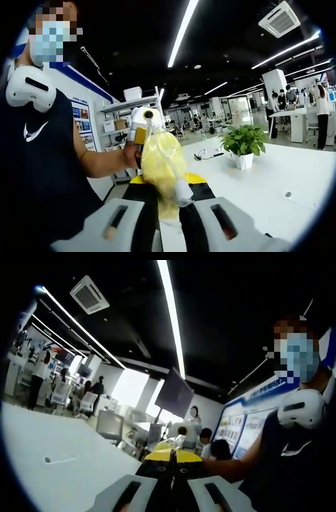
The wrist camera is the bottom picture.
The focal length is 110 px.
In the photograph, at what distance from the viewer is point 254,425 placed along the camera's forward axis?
160.3 centimetres

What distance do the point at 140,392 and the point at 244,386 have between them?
4300 mm

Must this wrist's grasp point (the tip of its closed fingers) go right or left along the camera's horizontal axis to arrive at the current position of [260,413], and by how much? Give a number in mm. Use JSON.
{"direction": "right", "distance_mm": 1566}

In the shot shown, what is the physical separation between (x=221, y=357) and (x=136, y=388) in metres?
4.01

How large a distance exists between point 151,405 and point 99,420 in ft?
11.90

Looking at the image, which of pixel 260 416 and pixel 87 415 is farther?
pixel 87 415

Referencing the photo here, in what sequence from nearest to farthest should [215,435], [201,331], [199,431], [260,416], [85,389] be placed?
[199,431] → [260,416] → [201,331] → [85,389] → [215,435]

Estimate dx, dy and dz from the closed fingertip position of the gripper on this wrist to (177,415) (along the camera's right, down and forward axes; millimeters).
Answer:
(40, 146, 1046)

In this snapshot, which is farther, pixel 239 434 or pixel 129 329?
pixel 129 329

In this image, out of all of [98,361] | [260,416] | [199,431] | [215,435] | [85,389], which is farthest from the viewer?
[98,361]

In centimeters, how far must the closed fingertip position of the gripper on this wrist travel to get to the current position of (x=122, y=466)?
74.9

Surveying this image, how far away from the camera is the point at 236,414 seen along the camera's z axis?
8.792ft

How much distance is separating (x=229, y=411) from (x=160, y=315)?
3439 mm

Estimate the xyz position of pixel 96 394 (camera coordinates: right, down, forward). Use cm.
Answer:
(-230.4, -7.5, 276.5)

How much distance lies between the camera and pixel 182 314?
1.67 metres

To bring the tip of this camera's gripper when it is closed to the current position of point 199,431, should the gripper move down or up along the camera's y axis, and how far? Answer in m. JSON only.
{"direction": "down", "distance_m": 0.036}

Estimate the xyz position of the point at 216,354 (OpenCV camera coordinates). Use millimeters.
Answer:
(1061, -1048, 2466)

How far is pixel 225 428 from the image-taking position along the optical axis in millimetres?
3138

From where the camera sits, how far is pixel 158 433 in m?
1.15

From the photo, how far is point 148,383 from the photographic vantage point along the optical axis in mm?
5165

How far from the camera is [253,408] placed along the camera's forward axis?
187.8cm

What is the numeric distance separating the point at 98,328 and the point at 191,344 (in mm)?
3332

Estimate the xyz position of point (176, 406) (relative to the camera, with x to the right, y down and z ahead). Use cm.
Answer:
(3.1, 9.2, 112.2)

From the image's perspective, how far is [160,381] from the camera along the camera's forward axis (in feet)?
16.94

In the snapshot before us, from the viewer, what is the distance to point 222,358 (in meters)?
2.48

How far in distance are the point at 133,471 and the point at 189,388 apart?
1.01 m

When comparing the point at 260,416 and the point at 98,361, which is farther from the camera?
the point at 98,361
